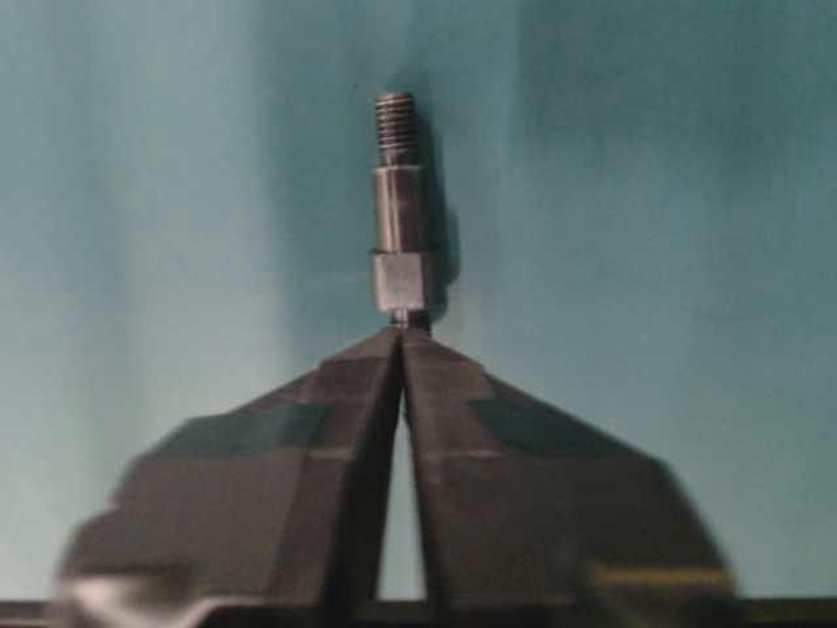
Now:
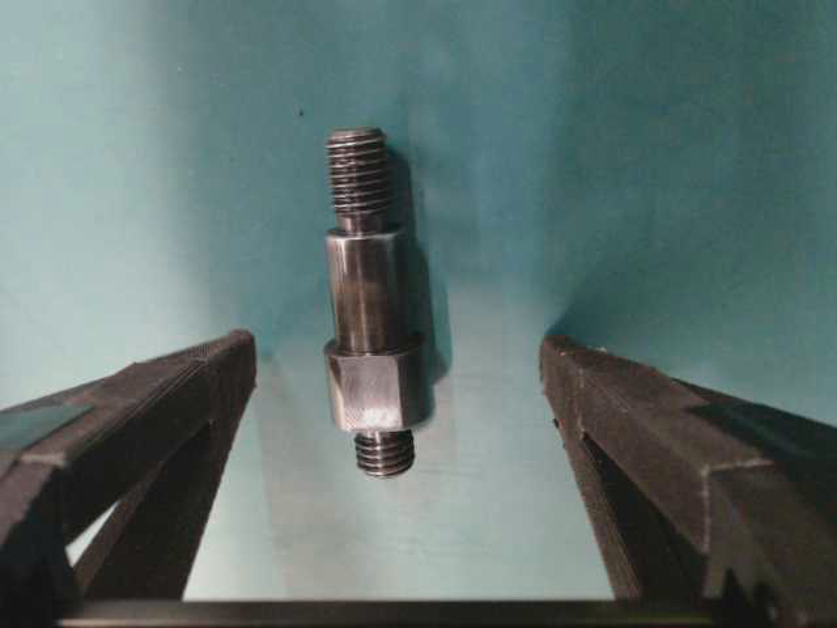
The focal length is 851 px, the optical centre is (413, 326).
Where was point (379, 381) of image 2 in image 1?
[407, 272]
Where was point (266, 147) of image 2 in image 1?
[330, 108]
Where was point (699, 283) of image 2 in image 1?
[637, 206]
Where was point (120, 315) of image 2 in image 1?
[219, 234]
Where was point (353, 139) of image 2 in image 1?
[393, 98]
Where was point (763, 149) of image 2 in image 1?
[679, 108]
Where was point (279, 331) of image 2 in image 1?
[334, 245]
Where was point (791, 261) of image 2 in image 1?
[703, 189]
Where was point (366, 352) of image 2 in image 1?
[398, 251]
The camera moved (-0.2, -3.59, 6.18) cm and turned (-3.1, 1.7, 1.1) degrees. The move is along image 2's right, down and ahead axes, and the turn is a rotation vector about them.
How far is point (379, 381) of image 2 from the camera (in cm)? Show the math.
In image 1: (407, 272)
Lens distortion: small
Without the rotation = (407, 272) rotated by (3.1, -1.7, -1.1) degrees = (380, 226)
Parallax in y = 226 − 381 = -155 px
Pixels from centre = 226 − 326 = -100 px
Depth = (focal length × move down − pixels from centre × move ahead) / parallax = (851 × (-3.59) − (-100) × 6.18) / (-155) = (-3055.09 − (-618)) / (-155) = -2437.09 / (-155) = 15.7 cm
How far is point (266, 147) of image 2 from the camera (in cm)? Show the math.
In image 1: (330, 108)
Lens distortion: small
Without the rotation = (330, 108) rotated by (3.1, -1.7, -1.1) degrees = (298, 59)
Parallax in y = 59 − 147 = -88 px
Pixels from centre = 59 − 326 = -267 px
Depth = (focal length × move down − pixels from centre × move ahead) / parallax = (851 × (-3.59) − (-267) × 6.18) / (-88) = (-3055.09 − (-1650.06)) / (-88) = -1405.03 / (-88) = 16.0 cm
